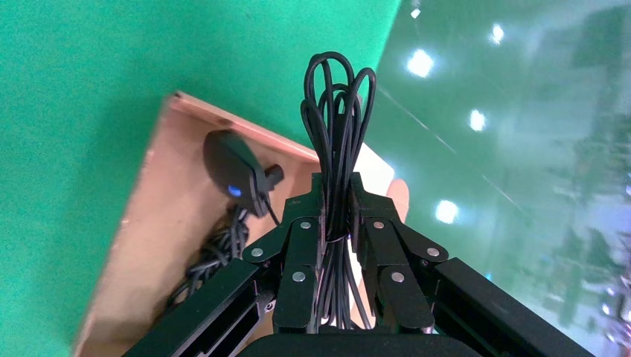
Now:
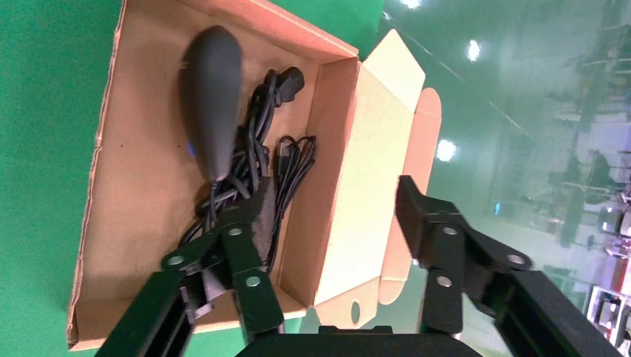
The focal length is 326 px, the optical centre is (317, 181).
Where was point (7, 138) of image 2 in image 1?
[58, 214]
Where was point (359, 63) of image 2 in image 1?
hidden
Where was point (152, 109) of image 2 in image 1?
[164, 194]
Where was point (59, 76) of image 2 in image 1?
[101, 171]
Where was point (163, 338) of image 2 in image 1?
on the gripper
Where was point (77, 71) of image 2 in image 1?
[114, 167]
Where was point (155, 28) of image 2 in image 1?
[174, 136]
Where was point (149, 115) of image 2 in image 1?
[160, 198]
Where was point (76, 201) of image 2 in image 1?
[96, 260]
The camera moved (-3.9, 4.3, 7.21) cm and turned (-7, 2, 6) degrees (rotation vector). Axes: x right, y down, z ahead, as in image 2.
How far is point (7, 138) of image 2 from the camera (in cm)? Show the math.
In image 1: (58, 214)
Lens distortion: small
With the camera's turn undone = (58, 214) rotated by (7, -2, -6) degrees = (45, 202)
Shift in y = 202 - 138 = 64 px
Pixels from centre = 202 - 181 = 21 px
Depth = (focal length · move down - pixels from centre · move ahead) / shift = (326 · 4.3 - 21 · 7.21) / 64 = (1401.8 - 151.41) / 64 = 1250.39 / 64 = 19.5 cm
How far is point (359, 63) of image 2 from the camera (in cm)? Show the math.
In image 1: hidden, so can't triangulate
Depth ≈ 29.8 cm
